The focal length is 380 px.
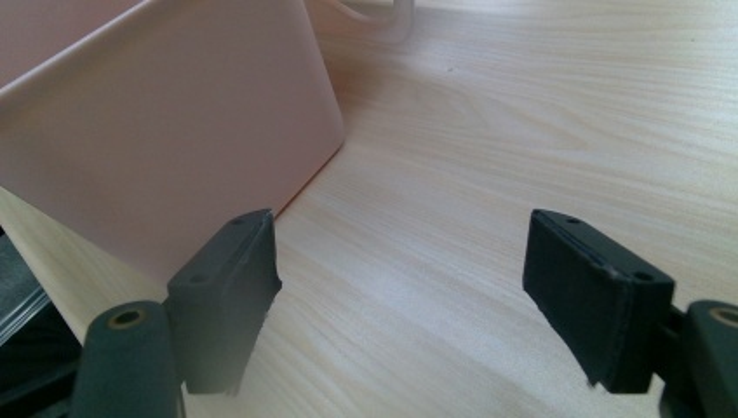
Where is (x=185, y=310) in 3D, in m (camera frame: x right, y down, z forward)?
(-0.032, 0.018, 0.065)

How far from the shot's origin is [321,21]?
0.35 meters

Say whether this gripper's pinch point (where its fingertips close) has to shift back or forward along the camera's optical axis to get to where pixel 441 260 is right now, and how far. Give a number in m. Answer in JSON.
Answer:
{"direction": "forward", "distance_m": 0.083}

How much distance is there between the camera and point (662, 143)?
0.20 m

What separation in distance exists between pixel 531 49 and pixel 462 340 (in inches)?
8.54

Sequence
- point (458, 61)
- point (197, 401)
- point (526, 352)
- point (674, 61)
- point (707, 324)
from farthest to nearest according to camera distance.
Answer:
point (458, 61) > point (674, 61) > point (197, 401) > point (526, 352) > point (707, 324)

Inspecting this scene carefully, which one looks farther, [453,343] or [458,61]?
[458,61]

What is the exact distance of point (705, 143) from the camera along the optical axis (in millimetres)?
196

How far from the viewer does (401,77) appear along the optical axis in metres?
0.29

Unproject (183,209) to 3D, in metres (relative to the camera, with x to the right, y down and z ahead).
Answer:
(-0.087, 0.001, 0.178)

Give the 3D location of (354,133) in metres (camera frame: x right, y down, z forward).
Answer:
(-0.010, -0.053, 0.269)

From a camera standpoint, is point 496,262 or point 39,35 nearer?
point 496,262

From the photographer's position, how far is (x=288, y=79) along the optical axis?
196 mm

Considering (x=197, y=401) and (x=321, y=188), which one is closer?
(x=197, y=401)

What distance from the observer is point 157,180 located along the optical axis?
16.3cm

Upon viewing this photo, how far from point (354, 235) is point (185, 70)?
0.385 ft

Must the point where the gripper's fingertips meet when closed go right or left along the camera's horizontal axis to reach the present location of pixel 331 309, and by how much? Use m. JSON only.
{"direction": "left", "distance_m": 0.028}

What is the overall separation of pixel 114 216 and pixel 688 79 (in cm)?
31.3

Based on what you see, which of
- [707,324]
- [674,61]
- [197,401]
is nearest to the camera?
[707,324]

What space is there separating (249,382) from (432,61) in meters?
0.25

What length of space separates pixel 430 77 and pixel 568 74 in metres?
0.09

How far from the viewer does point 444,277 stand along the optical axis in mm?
189

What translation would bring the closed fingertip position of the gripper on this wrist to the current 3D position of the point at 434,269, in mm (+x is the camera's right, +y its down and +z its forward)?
(25, 24, 81)

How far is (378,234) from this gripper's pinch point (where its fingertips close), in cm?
10.3

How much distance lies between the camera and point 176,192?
17.2 cm

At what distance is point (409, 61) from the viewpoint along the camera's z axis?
301 mm

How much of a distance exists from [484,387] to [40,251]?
0.32m
